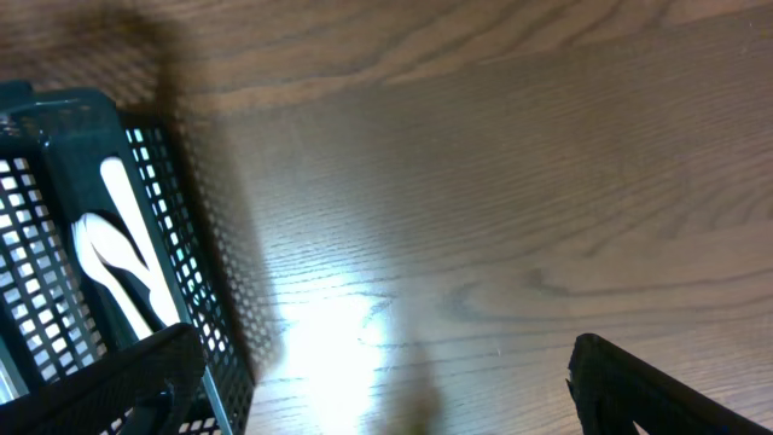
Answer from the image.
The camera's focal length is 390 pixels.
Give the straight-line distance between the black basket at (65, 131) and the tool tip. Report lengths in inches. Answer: 12.9in
